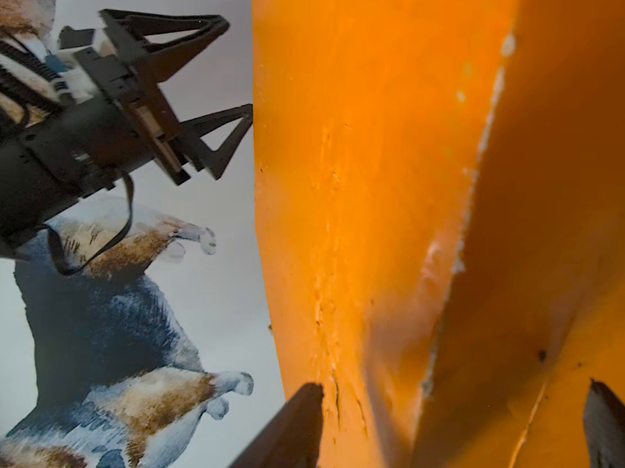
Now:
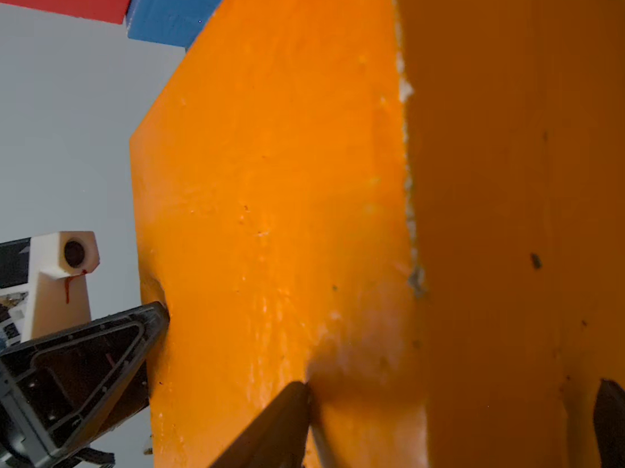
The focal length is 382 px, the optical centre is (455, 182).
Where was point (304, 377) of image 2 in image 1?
moved
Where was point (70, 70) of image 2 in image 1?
out of view
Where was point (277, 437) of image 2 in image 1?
on the gripper
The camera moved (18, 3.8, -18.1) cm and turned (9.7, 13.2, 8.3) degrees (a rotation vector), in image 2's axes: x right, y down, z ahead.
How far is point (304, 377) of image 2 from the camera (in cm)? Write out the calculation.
Same point in image 1: it moved, so can't triangulate
Depth by eye ≈ 9.2 cm
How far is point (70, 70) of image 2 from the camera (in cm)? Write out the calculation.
Same point in image 1: out of view, so can't triangulate
Depth by eye ≈ 59.2 cm
